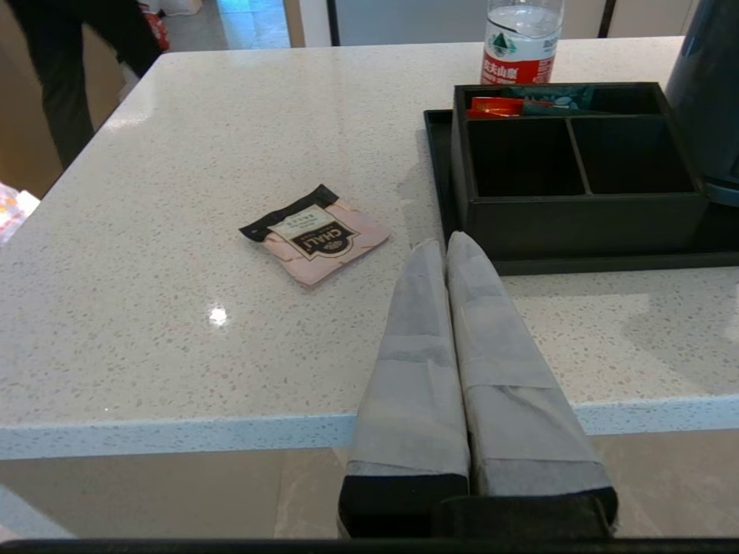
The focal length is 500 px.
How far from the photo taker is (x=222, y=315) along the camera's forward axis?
0.358 meters

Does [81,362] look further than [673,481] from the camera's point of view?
No

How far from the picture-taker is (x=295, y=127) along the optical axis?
536 millimetres

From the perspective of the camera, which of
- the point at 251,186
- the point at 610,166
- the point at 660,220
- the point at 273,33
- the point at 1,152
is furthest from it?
the point at 273,33

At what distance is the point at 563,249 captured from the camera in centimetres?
32.6

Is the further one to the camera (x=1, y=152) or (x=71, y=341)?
(x=1, y=152)

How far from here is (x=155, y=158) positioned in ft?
1.669

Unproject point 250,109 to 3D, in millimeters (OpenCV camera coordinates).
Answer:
(-132, -187, 569)

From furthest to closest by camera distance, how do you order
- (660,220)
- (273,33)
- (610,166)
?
(273,33) → (610,166) → (660,220)

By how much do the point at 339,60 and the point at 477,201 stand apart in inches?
16.74

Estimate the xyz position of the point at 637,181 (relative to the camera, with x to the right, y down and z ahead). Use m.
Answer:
(0.201, -0.072, 0.364)

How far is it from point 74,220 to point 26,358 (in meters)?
0.152

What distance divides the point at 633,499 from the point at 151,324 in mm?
1064

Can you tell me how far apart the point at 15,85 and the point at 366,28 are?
1.188 metres

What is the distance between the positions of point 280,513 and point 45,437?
82.5 cm

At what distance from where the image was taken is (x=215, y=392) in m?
0.313

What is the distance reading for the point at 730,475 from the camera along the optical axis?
1.029 metres

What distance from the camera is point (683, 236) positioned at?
31.9 centimetres

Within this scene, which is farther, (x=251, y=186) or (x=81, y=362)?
(x=251, y=186)

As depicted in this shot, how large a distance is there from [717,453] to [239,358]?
1.184 metres

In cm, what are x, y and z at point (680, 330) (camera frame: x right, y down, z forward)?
(20.4, 3.5, 31.5)

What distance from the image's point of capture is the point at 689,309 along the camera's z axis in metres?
0.324

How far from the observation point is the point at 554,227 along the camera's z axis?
31.0 centimetres
